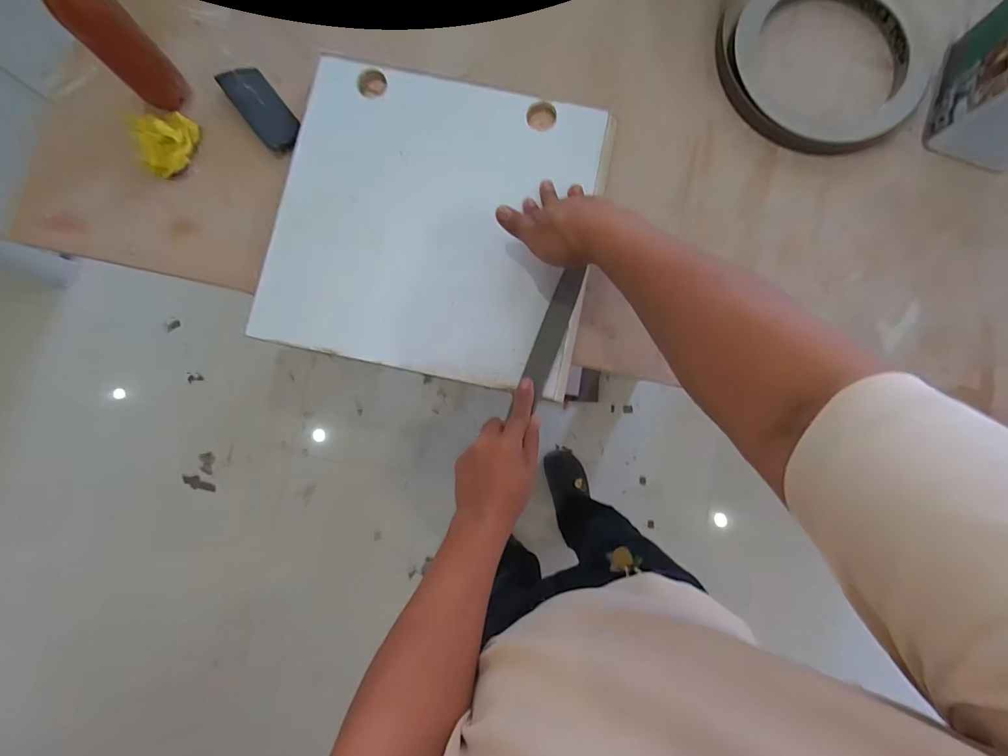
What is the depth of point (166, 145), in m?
0.513
